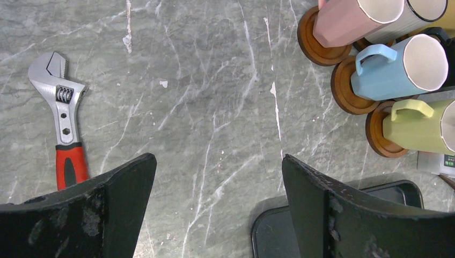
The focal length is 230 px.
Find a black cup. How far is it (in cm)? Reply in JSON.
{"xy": [437, 31], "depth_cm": 35.4}
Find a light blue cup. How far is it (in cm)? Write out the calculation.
Position in the image: (403, 72)
Edges: (393, 46), (404, 96)
Size in pixels = sqrt((404 - 393)^2 + (96 - 46)^2) = 51 px
Physical size: about 7.6 cm
Depth = focal length * physical size / size in pixels = 230 * 7.6 / 51 = 34.3 cm
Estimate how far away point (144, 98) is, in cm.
33.8
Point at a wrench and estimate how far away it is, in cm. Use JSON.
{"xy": [62, 92], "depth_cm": 29.9}
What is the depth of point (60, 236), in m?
0.063
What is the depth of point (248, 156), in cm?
37.2
